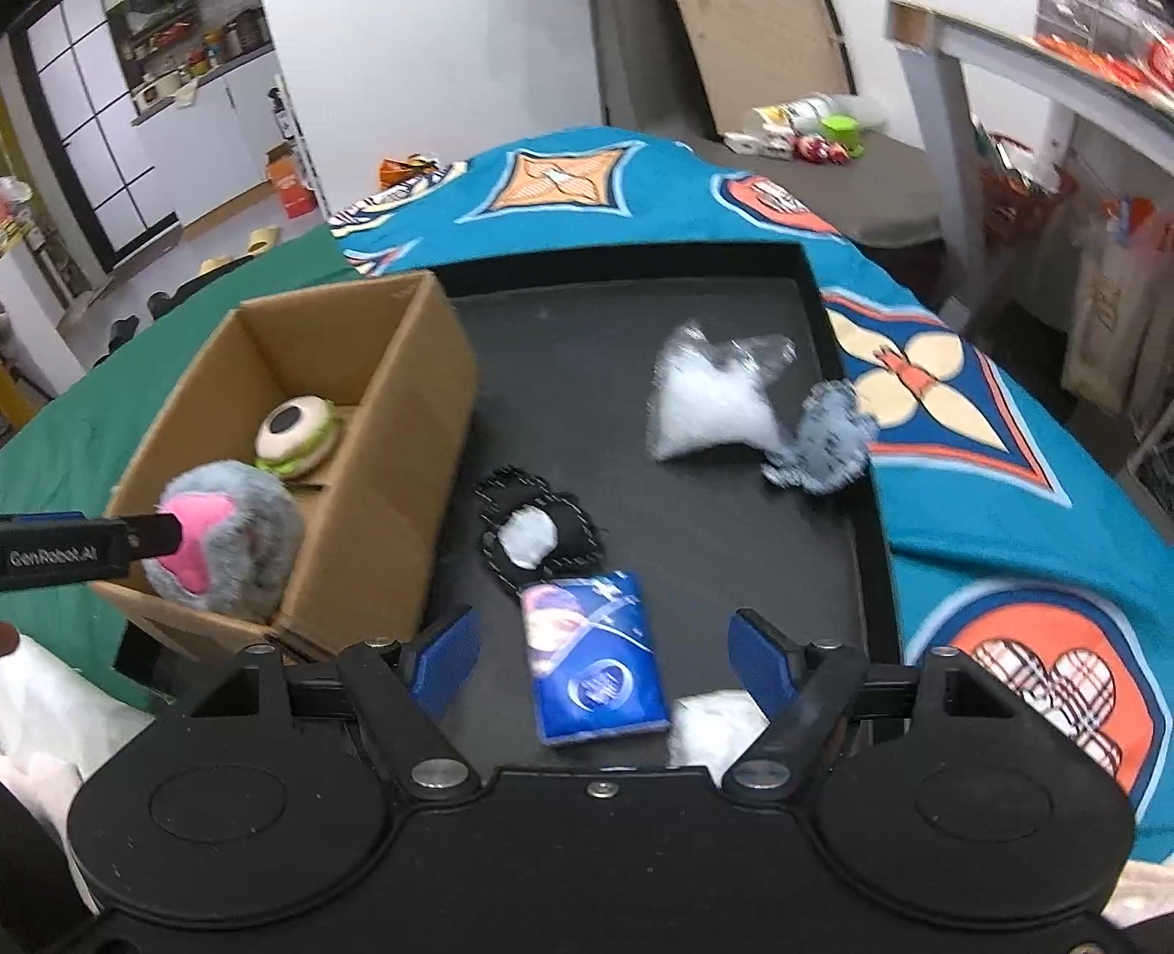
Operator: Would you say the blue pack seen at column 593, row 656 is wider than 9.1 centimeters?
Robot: no
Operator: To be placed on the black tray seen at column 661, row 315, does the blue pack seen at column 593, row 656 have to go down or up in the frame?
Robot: up
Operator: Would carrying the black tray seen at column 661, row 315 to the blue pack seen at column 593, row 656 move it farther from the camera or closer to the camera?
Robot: closer
